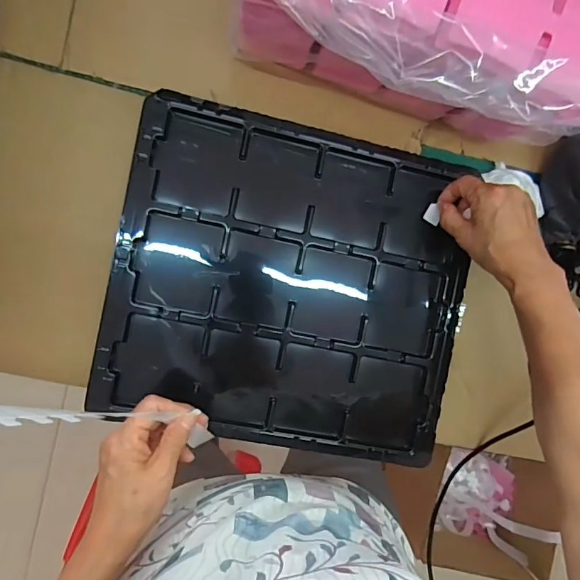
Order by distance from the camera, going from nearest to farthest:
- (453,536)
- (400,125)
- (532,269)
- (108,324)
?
(532,269)
(108,324)
(400,125)
(453,536)

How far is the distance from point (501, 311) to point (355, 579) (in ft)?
1.18

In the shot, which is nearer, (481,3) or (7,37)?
(481,3)

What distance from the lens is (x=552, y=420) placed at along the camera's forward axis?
0.35 metres

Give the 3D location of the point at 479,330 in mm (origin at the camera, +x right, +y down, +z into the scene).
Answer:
(230, 50, 507)

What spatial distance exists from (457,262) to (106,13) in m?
0.46

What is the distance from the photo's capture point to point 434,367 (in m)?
0.47

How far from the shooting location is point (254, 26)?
384mm

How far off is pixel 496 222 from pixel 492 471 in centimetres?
79.0

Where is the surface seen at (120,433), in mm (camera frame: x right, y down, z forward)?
(-139, 118, 347)

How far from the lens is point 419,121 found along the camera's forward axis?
0.48 m

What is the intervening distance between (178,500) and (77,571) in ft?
0.47

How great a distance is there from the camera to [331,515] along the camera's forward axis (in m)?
0.36

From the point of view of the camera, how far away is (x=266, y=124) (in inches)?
17.59

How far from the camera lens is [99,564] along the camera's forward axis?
0.32 meters

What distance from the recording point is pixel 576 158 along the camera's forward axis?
1.541ft

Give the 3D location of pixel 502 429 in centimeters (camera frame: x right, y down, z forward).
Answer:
(25.4, 16.7, 49.5)

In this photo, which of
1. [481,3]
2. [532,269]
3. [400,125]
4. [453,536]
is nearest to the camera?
[481,3]

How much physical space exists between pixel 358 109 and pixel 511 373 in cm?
35.0

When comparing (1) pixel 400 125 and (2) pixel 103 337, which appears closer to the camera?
(2) pixel 103 337

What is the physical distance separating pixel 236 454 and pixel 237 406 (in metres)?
0.65

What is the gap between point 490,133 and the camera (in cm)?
46.1

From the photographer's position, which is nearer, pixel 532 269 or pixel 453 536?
pixel 532 269
